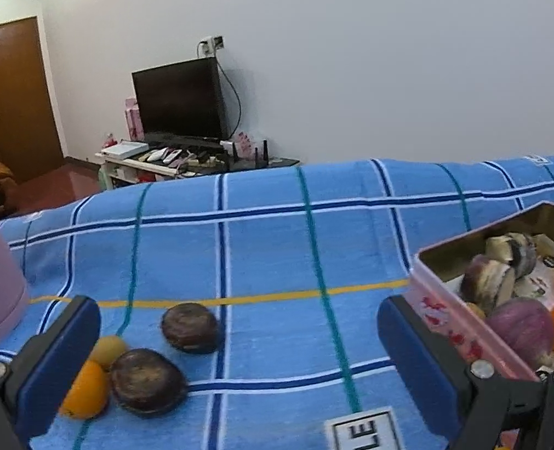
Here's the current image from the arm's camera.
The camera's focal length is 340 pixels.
Prompt: Tell me how far into the scene the spot at (292, 398) sits, measured from the camera. Reply in plain English.
Response: Its depth is about 17.9 centimetres.

Prompt: Tell me how far into the scene the spot at (97, 234) sits, measured from the camera. Reply in plain English.
Response: Its depth is about 29.2 centimetres.

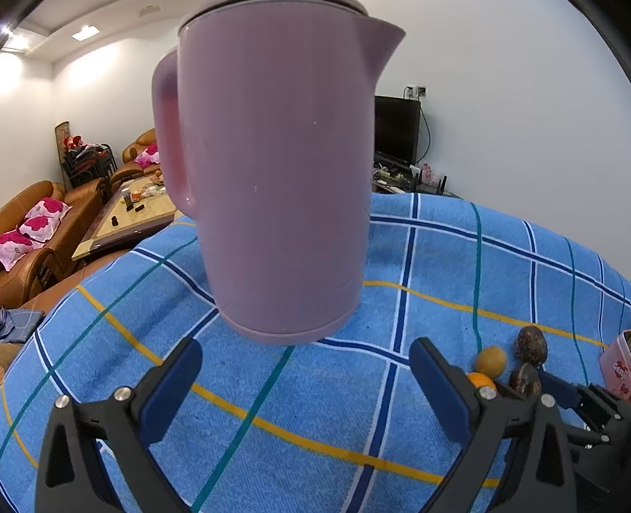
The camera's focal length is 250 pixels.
Prompt: Tell me how far into the scene the spot at (394, 295) sits, measured from the camera. Reply in plain English.
Response: Its depth is about 21.9 centimetres.

Prompt: Tell me how far into the scene the spot at (216, 322) sits, measured from the camera. Reply in plain English.
Response: Its depth is about 19.7 centimetres.

